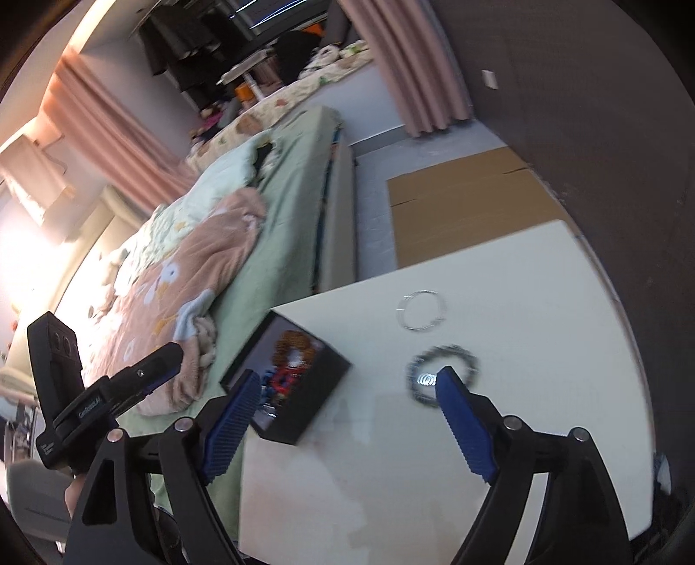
[request] Depth reading at pixel (x=295, y=109)?
[reply] 133.0 cm
[request] What depth does the camera see pixel (x=424, y=162) at?
[reply] 123.6 cm
[request] I want to know how far pixel (x=172, y=223) is from pixel (x=295, y=109).
[reply] 101.5 cm
